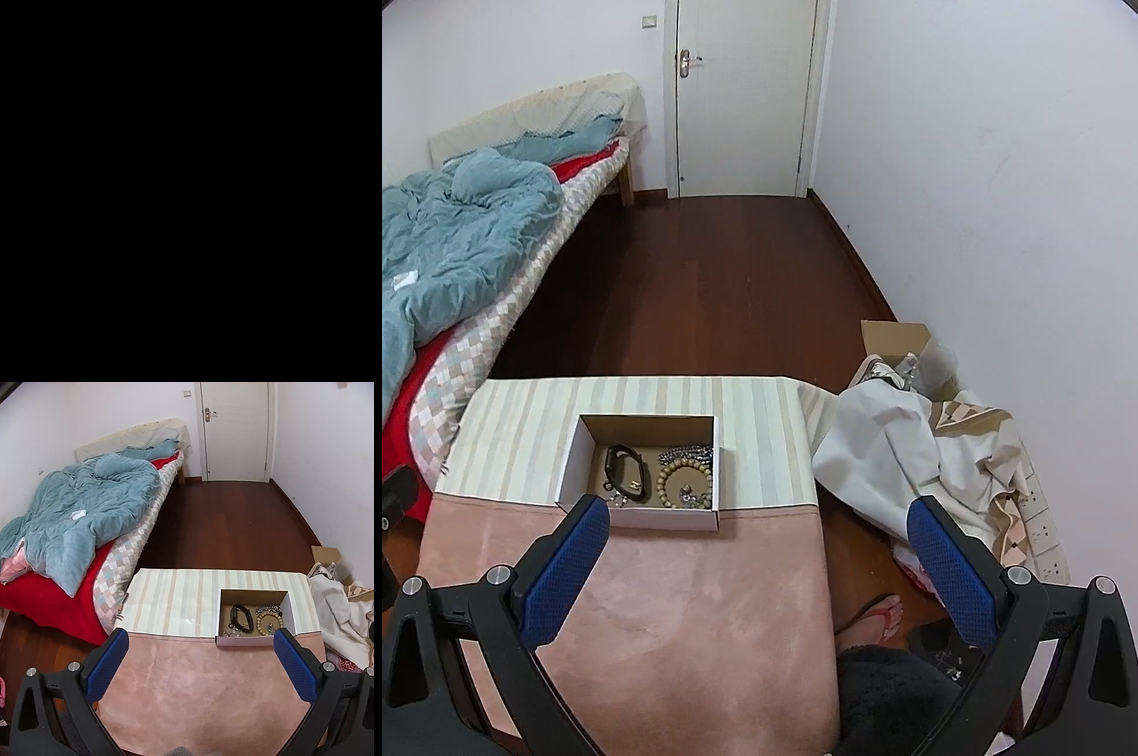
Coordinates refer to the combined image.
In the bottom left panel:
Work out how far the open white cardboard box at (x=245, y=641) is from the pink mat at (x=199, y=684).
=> 0.144 meters.
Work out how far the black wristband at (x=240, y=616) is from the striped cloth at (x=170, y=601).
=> 0.200 meters.
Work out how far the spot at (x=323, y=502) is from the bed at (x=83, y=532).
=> 1.484 meters.
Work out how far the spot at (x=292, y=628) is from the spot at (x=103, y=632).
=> 0.598 meters.
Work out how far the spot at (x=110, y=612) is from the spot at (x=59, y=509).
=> 0.889 meters.
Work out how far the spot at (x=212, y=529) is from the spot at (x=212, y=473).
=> 1.204 meters.
